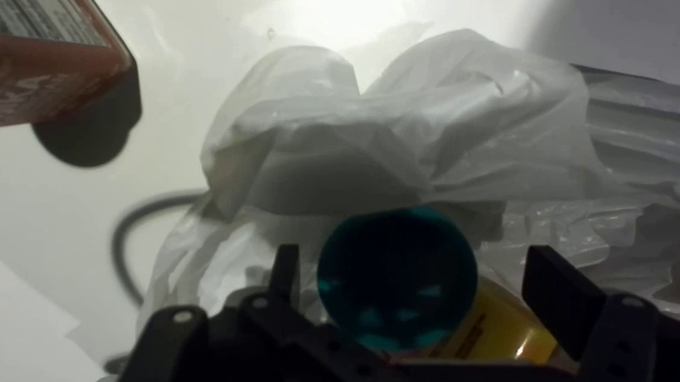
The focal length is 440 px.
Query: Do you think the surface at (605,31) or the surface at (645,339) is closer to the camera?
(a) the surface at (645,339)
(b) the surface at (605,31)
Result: (a) the surface at (645,339)
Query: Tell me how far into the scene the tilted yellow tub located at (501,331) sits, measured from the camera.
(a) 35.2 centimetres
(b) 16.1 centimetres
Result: (b) 16.1 centimetres
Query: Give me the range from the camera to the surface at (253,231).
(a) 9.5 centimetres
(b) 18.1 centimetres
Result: (b) 18.1 centimetres
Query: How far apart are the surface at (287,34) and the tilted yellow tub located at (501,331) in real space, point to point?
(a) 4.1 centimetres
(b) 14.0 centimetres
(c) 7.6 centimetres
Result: (b) 14.0 centimetres
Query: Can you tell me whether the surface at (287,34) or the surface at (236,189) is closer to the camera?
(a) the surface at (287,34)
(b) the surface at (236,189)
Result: (b) the surface at (236,189)
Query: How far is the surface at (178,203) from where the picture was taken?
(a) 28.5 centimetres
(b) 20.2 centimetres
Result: (b) 20.2 centimetres
